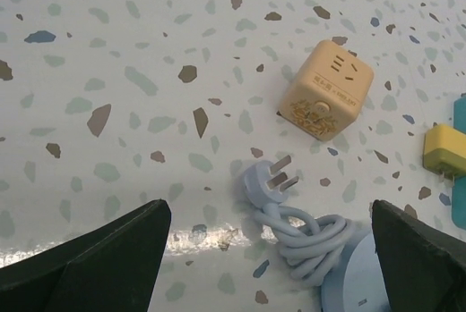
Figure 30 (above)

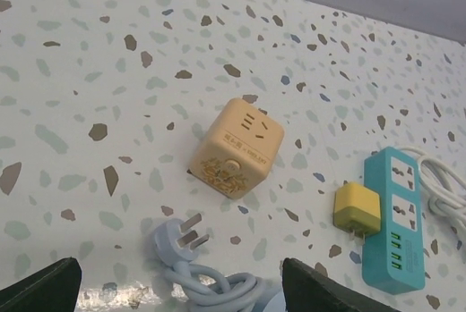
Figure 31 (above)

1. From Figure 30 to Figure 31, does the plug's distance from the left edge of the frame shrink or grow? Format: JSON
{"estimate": "shrink"}
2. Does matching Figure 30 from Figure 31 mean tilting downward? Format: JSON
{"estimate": "yes"}
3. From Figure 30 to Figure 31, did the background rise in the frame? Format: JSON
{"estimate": "no"}
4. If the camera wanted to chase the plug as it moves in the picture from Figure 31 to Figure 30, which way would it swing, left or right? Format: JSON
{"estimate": "right"}
